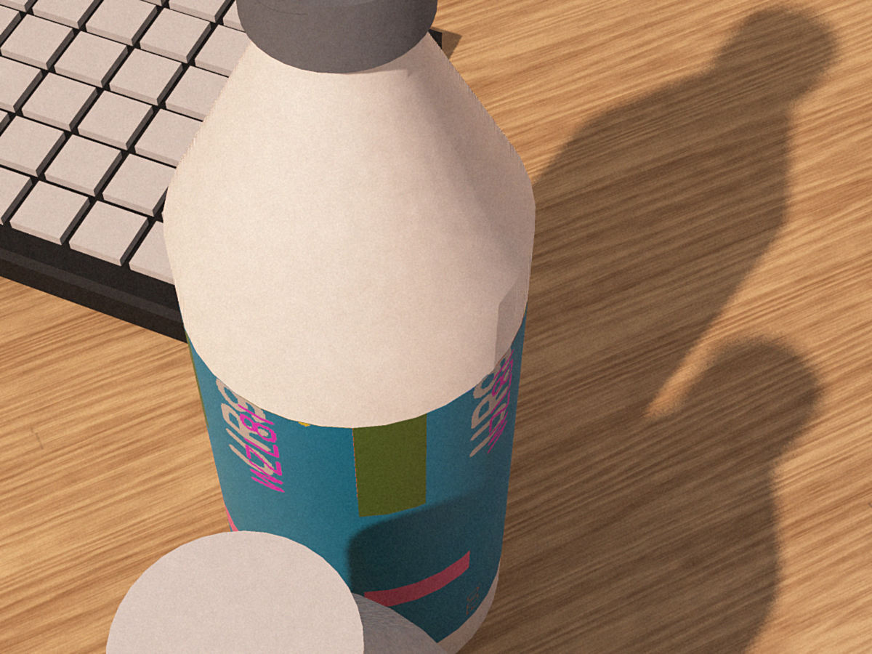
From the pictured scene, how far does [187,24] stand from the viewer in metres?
0.469

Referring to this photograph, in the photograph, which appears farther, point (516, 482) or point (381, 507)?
point (516, 482)

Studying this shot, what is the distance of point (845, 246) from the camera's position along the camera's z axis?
1.457 feet

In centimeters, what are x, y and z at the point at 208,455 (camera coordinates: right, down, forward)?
(-6.1, 3.4, 40.2)

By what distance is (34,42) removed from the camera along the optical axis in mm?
464

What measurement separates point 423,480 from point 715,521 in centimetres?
13.2

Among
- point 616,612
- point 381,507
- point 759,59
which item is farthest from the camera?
point 759,59

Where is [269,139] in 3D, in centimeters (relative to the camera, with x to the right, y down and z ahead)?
(-2.6, -2.9, 23.2)

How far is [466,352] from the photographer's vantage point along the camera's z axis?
25.9 cm

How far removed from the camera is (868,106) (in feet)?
1.559

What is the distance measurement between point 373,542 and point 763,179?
0.691ft

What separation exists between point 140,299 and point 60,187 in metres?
0.048

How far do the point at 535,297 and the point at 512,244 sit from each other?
17.7cm

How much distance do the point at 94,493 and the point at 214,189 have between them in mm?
174

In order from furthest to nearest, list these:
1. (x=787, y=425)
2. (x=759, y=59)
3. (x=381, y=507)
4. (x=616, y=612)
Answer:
(x=759, y=59)
(x=787, y=425)
(x=616, y=612)
(x=381, y=507)

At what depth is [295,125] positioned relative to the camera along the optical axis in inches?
8.99

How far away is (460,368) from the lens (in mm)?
261

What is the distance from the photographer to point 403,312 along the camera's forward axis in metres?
0.245

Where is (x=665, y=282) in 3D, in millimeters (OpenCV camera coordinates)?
(66, -13, 436)

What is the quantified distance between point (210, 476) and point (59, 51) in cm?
15.1

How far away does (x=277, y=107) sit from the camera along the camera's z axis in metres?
0.229

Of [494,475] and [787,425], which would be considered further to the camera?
[787,425]
